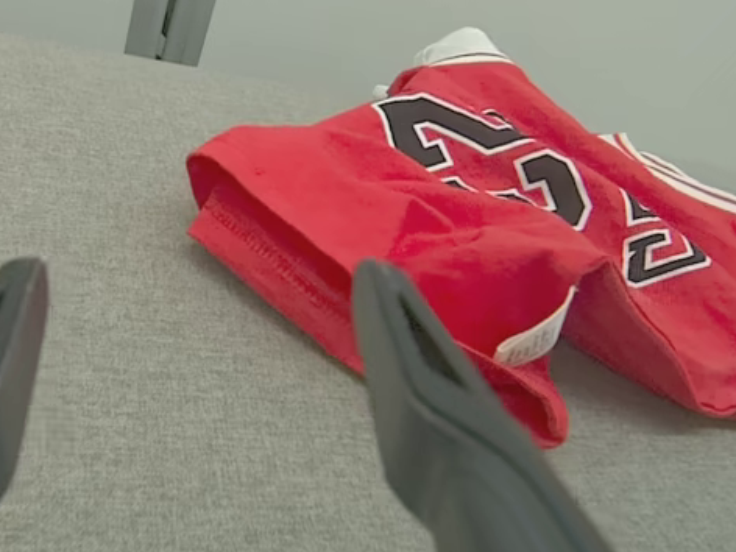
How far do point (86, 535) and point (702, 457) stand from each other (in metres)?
0.221

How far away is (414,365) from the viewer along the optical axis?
0.087m

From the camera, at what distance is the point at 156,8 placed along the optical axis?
27.11 inches

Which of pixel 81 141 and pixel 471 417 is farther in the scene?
pixel 81 141

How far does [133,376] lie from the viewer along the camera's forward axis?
221 mm

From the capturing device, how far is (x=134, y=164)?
0.308m

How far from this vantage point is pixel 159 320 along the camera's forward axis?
0.795 feet

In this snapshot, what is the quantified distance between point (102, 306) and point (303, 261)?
0.068 m

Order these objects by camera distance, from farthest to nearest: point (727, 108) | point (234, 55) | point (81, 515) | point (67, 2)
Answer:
point (727, 108) > point (234, 55) > point (67, 2) > point (81, 515)

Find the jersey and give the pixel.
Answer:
[582,236]

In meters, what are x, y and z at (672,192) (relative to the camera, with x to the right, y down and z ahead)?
(0.162, -0.046, 0.461)

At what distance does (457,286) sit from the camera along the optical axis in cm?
26.6

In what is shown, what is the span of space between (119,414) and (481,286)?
0.408ft

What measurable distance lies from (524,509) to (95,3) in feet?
2.289

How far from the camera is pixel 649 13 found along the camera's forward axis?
0.898m

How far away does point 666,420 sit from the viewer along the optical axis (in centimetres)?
31.2

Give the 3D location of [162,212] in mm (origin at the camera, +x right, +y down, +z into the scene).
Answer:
(-79, -25, 289)
